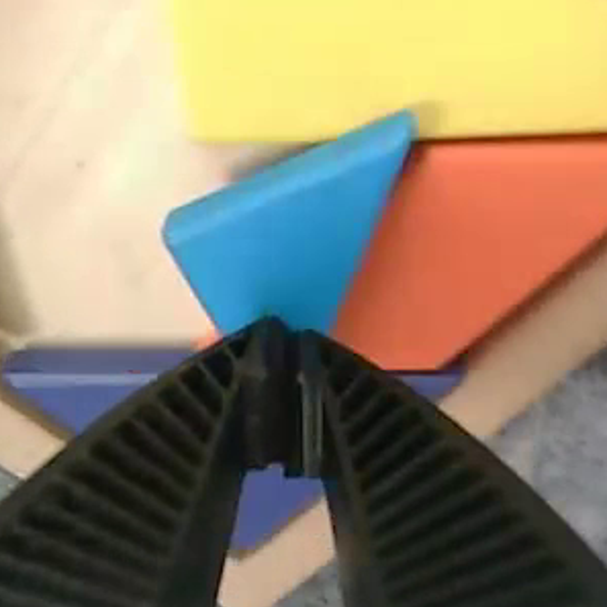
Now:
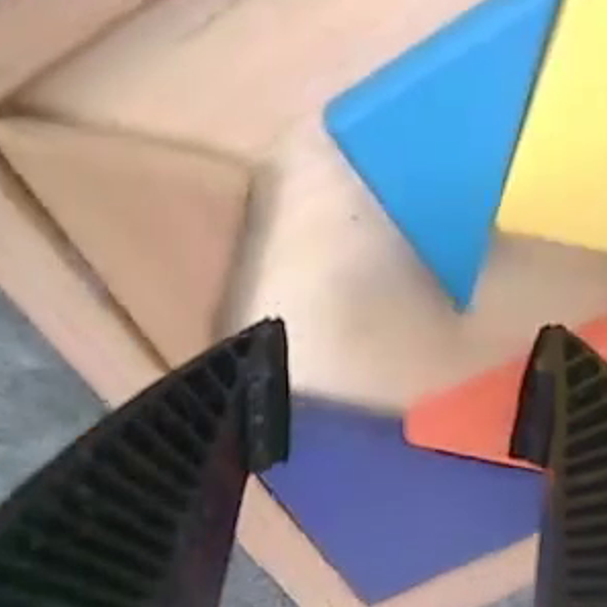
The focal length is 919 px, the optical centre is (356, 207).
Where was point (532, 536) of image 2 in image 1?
hidden
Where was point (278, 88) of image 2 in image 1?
out of view
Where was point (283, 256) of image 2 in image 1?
[32, 217]
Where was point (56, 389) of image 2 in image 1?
out of view
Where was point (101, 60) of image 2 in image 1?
out of view
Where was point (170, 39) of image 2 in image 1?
out of view
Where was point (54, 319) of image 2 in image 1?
out of view
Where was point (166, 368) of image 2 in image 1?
out of view
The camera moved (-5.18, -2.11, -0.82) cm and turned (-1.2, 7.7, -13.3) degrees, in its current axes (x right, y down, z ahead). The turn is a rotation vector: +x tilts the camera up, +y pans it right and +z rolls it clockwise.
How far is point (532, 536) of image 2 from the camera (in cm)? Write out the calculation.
Match in image 1: hidden, so can't triangulate
Estimated depth ≈ 15.1 cm
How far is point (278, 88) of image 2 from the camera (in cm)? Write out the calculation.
Match in image 1: out of view, so can't triangulate
Estimated depth ≈ 12.2 cm
